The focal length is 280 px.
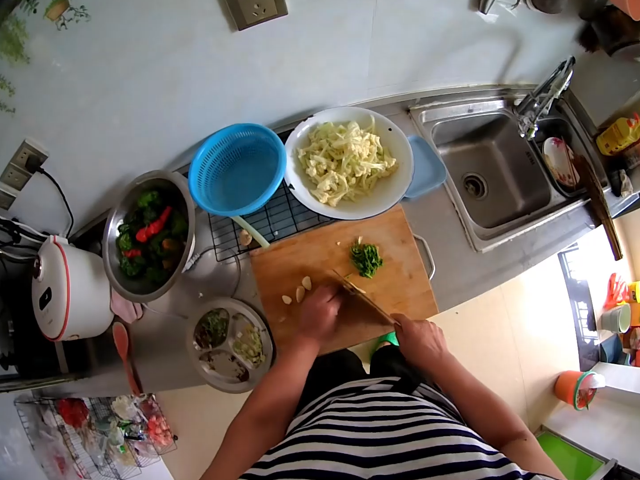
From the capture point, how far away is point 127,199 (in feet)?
1.686

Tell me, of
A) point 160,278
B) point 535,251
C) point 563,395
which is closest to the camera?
point 160,278

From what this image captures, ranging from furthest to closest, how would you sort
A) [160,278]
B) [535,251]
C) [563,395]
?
[563,395] > [535,251] > [160,278]

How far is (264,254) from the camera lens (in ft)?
1.934

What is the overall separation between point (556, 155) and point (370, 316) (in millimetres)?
955

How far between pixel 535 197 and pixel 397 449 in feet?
3.012

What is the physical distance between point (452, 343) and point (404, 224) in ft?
3.304

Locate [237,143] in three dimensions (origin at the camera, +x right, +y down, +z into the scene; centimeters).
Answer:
(-19.9, -23.2, 60.8)

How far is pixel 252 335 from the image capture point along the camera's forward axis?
0.565 metres

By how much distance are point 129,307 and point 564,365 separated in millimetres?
2592

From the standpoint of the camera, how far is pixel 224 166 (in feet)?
2.008

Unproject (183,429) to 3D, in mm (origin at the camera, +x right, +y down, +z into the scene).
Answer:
(-940, 1232, 1326)

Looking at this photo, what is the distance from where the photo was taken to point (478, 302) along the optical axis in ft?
4.119

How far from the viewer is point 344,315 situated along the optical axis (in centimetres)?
53.7

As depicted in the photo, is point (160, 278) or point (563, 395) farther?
point (563, 395)

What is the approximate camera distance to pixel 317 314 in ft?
1.552

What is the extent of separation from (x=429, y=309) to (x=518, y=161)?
2.159ft

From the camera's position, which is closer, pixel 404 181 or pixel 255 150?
pixel 404 181

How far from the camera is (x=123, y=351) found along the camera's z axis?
0.568 meters

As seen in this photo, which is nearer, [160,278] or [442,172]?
[160,278]

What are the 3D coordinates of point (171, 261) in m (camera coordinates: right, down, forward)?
(-0.321, 0.043, 0.526)

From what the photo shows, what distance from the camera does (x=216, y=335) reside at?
1.874 ft

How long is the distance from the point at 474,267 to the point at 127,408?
1521 millimetres
